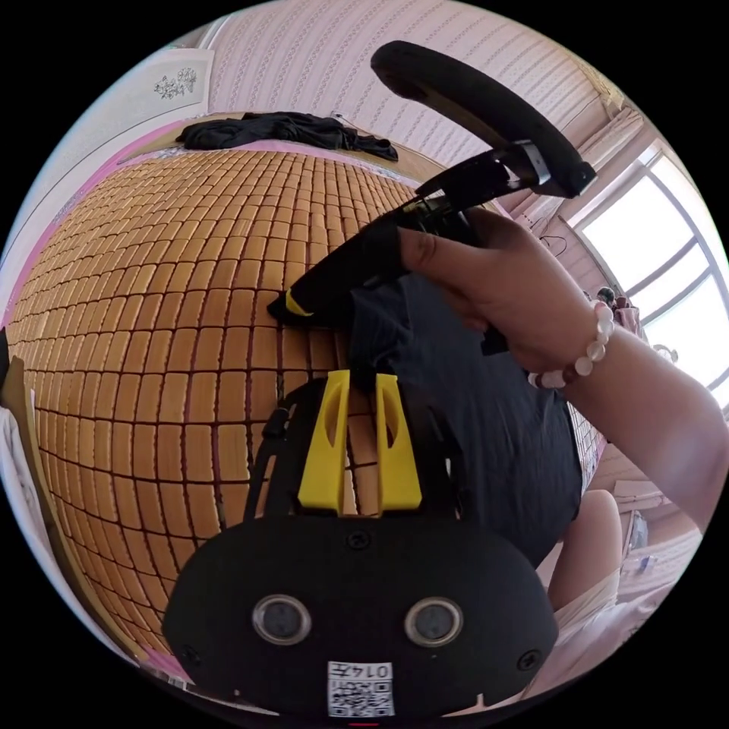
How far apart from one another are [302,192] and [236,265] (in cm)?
19.2

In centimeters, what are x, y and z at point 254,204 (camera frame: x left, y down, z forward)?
(14.3, -21.4, 19.9)

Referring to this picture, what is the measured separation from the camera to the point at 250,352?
142 mm

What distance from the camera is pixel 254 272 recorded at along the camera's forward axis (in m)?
0.165

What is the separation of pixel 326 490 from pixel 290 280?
0.577ft

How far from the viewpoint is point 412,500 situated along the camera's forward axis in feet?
0.197

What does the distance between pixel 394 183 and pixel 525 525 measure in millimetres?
717

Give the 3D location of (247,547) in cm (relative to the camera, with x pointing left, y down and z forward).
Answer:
(3.2, 4.7, 4.0)

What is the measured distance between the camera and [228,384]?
12.7 cm

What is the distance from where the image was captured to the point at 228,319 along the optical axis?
143mm

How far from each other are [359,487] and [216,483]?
0.094 meters

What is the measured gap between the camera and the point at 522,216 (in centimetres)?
118.3

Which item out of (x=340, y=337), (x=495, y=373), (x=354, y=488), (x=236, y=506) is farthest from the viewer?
(x=495, y=373)

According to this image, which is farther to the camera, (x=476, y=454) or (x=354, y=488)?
(x=476, y=454)

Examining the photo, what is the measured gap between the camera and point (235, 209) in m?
0.185

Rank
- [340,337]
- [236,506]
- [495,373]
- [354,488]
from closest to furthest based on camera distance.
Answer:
1. [236,506]
2. [354,488]
3. [340,337]
4. [495,373]

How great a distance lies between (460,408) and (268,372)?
176 millimetres

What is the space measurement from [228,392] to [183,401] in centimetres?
3.4

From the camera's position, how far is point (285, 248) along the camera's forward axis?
188 millimetres

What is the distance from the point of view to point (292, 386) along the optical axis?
146 mm

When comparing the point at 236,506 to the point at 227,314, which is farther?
the point at 227,314

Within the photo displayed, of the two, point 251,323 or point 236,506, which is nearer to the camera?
point 236,506

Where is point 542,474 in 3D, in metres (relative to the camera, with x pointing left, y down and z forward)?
(-0.252, 0.146, 0.222)
